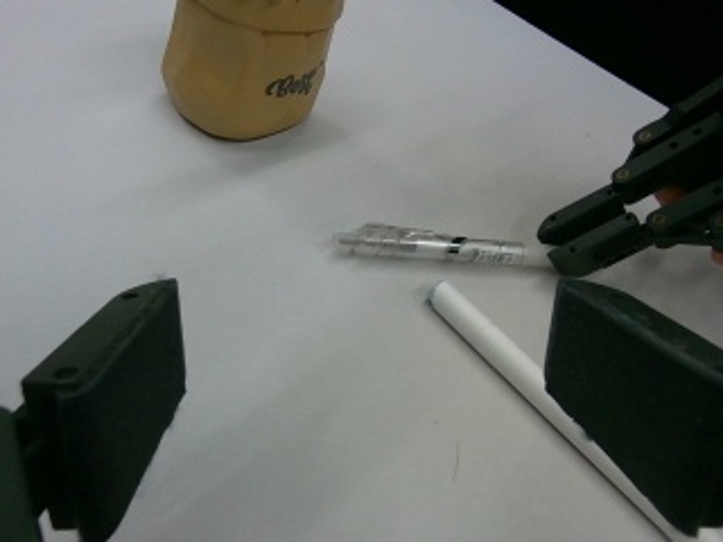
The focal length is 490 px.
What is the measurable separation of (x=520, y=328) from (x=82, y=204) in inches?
7.76

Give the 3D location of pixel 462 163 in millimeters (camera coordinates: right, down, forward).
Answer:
(61, -66, 306)

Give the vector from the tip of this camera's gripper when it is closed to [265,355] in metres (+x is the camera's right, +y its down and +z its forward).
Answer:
(-0.037, 0.023, 0.062)

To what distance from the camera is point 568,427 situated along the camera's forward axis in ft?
0.615

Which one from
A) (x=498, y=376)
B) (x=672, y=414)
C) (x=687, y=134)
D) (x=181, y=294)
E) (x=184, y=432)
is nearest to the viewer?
(x=672, y=414)

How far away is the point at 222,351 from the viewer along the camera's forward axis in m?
0.172

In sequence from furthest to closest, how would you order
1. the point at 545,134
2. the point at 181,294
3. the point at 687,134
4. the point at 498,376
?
the point at 545,134 → the point at 687,134 → the point at 498,376 → the point at 181,294

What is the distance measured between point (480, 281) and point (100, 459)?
0.199m

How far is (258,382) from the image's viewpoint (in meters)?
0.168

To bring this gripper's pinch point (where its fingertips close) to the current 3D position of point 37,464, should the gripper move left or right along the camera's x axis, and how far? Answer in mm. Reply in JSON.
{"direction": "left", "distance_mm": 44}

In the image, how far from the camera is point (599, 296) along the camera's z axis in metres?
0.090

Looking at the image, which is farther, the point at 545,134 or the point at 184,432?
the point at 545,134

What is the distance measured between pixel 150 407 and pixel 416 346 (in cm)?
13.4

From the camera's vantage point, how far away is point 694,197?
0.220 metres

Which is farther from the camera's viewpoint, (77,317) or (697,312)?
(697,312)

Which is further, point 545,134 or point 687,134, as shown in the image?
point 545,134

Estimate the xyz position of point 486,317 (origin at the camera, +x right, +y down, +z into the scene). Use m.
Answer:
(0.052, 0.019, 0.209)

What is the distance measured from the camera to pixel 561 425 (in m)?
0.189

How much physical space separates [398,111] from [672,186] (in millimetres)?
162

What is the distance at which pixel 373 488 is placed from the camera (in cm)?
15.7

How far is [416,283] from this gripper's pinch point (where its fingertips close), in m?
0.114

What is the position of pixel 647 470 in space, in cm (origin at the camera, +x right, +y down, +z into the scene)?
(4.5, 3.1, 7.9)

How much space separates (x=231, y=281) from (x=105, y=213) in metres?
0.061

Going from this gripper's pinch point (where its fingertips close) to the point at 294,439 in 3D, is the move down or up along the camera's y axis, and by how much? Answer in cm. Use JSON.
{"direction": "down", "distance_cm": 4.8}

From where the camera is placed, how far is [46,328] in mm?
156

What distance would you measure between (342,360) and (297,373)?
1.9 centimetres

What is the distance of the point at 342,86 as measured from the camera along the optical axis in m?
0.326
